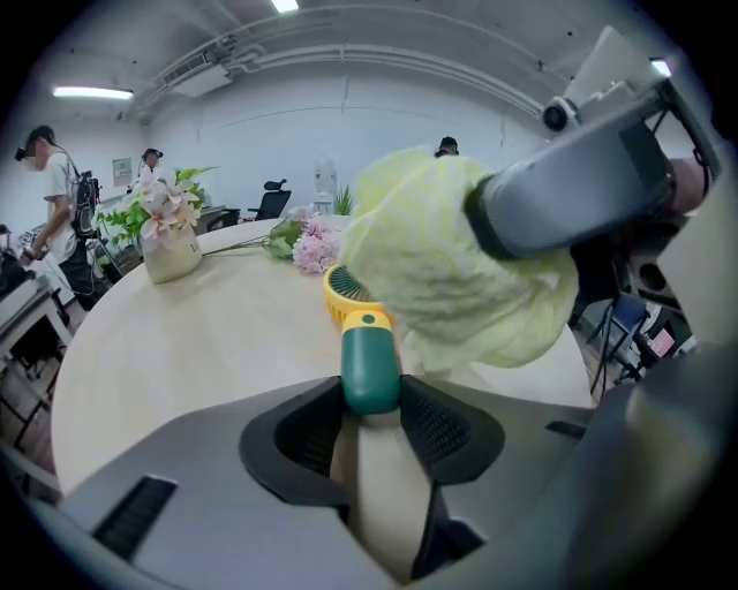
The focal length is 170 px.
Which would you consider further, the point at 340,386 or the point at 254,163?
the point at 254,163

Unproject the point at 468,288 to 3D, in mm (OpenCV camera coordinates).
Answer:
(38, -2, 61)

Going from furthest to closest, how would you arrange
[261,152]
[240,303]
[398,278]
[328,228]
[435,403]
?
[261,152], [328,228], [240,303], [398,278], [435,403]

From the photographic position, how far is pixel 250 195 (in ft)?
7.889

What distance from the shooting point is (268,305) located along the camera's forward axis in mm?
182

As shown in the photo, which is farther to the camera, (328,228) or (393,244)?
(328,228)

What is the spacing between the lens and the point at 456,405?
49mm

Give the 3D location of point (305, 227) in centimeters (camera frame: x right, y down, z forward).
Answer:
(-10.8, -11.1, 27.6)

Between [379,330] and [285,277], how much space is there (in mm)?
195

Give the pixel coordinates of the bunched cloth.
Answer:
[444,271]

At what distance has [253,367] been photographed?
117mm

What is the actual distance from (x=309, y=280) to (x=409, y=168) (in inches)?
7.96

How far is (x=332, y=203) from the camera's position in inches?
92.81

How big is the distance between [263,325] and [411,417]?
15.3cm

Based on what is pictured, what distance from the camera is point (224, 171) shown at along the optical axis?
215.1cm

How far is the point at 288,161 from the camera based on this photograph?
7.243 feet

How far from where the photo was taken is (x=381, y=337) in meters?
0.094

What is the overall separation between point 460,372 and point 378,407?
0.088m
